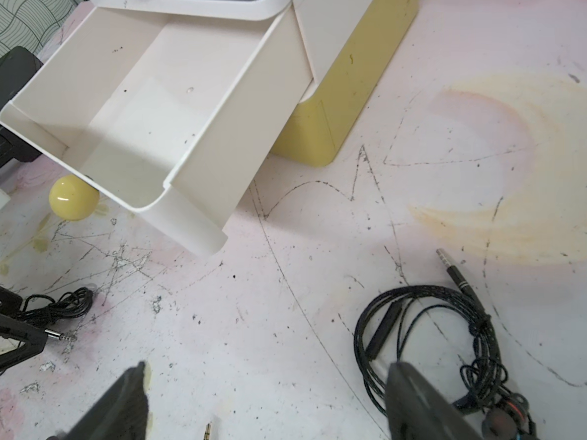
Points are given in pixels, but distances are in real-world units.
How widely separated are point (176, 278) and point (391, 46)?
0.269 m

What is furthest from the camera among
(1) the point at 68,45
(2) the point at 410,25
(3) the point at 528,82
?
(2) the point at 410,25

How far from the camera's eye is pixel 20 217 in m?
0.379

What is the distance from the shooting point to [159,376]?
0.818ft

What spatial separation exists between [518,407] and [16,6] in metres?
0.886

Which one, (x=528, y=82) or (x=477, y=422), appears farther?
(x=528, y=82)

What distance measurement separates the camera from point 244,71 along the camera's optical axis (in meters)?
0.161

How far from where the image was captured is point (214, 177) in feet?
0.557

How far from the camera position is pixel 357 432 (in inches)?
8.03

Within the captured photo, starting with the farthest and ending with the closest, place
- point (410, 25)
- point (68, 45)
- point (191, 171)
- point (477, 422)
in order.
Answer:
point (410, 25) → point (68, 45) → point (477, 422) → point (191, 171)

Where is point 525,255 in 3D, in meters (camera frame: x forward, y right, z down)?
(0.219, 0.139, 0.019)

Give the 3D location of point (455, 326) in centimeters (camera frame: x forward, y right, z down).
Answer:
(21.3, 9.4, 5.8)

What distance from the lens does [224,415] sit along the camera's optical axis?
0.226 m

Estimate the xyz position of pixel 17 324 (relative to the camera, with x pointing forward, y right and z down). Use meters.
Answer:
(0.237, -0.207, 0.072)

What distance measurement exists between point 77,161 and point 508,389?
326mm

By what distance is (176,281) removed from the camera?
28.0 centimetres

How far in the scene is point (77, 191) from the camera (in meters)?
0.198

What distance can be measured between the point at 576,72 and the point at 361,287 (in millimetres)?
219

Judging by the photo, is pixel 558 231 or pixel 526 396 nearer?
pixel 526 396

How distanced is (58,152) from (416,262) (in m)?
0.295

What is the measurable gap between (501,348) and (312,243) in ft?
0.413

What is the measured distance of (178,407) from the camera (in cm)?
23.6
